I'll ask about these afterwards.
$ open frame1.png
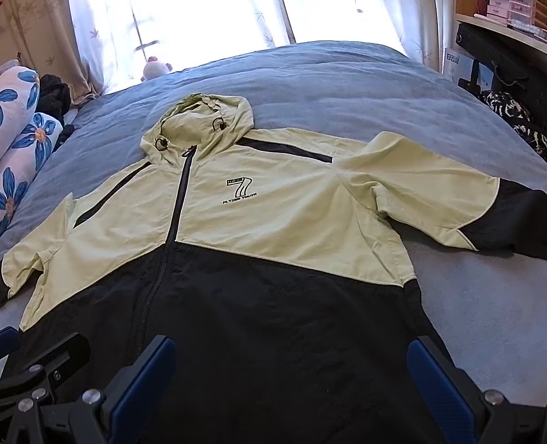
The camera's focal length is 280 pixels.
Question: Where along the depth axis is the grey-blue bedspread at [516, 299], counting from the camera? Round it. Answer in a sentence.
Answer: The grey-blue bedspread at [516, 299] is at a depth of 20 centimeters.

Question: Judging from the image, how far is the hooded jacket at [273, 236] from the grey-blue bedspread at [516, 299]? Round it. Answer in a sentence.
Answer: Measured in 3D, the distance from the hooded jacket at [273, 236] to the grey-blue bedspread at [516, 299] is 29 centimeters.

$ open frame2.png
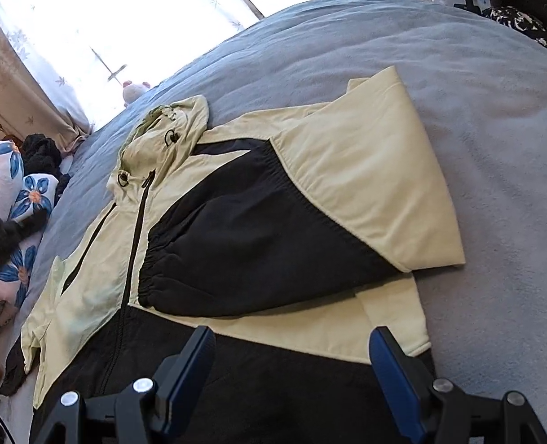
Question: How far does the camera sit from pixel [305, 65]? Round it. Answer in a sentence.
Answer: Looking through the camera, pixel [305, 65] is about 44 centimeters away.

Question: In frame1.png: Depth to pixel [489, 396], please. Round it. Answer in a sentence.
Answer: The camera's distance to pixel [489, 396] comes out to 5 centimeters.

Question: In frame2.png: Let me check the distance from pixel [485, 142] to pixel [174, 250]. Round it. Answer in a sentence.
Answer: The actual distance between pixel [485, 142] and pixel [174, 250] is close to 31 centimeters.

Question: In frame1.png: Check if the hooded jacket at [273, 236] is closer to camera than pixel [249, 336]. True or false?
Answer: false

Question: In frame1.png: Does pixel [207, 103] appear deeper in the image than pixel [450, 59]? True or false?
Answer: false

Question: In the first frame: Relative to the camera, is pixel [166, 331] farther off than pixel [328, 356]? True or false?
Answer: true

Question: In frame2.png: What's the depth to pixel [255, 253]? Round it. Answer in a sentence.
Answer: Looking through the camera, pixel [255, 253] is about 21 centimeters away.

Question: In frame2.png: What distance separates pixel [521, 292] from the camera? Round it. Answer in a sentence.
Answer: Pixel [521, 292] sits 11 centimeters from the camera.

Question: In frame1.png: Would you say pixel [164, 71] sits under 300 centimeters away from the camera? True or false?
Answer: true

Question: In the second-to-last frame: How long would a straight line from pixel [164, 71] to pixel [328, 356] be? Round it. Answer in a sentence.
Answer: The 3D distance between pixel [164, 71] and pixel [328, 356] comes to 151 centimeters.

